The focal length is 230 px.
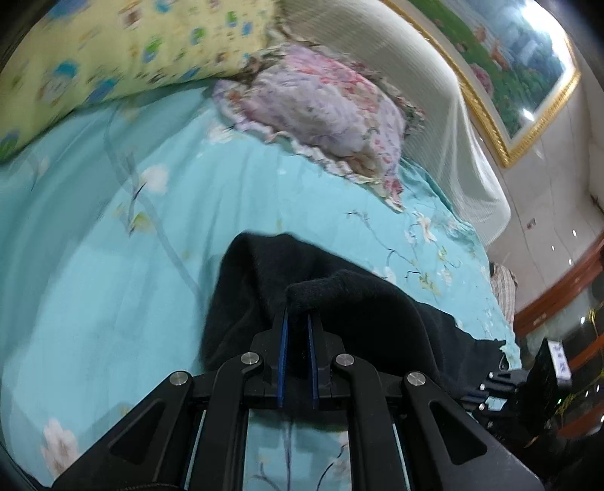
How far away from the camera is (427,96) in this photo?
0.424 m

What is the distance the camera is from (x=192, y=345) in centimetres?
12.6

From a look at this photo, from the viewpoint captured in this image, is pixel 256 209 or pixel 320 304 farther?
pixel 256 209

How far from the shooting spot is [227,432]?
0.045 metres

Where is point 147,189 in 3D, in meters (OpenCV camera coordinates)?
(-0.117, -0.050, 0.150)

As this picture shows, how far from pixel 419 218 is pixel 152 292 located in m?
0.620

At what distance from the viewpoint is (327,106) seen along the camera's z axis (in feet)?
1.152

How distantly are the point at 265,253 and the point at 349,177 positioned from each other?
12.77 inches

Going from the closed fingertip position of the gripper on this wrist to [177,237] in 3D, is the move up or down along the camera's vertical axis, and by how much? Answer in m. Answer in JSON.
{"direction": "up", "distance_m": 0.047}

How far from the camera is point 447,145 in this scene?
53.8cm

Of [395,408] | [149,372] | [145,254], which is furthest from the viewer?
[145,254]

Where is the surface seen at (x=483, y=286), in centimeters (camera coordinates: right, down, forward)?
(71.4, 12.3, 67.5)

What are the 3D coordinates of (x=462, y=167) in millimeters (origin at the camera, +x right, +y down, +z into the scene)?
(568, -296, 613)

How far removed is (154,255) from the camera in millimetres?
137

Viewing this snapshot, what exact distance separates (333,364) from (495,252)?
197.1cm

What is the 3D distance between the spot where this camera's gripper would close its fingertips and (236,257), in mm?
59

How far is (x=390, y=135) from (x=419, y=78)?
19.5cm

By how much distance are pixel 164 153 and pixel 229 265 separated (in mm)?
129

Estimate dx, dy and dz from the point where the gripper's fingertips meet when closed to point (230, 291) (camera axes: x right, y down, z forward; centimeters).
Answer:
(-4.4, -1.0, 1.8)

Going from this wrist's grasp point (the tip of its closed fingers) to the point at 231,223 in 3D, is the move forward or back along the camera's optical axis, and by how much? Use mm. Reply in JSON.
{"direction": "forward", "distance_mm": 66}

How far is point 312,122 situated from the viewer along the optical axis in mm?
353

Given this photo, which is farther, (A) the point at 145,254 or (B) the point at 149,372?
(A) the point at 145,254

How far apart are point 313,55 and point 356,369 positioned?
49.9 centimetres

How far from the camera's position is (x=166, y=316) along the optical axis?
0.408 feet

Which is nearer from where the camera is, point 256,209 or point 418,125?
point 256,209

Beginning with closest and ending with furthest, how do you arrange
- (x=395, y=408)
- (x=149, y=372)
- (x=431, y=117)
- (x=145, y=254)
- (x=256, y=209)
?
1. (x=395, y=408)
2. (x=149, y=372)
3. (x=145, y=254)
4. (x=256, y=209)
5. (x=431, y=117)

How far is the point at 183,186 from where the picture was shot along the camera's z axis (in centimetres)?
18.1
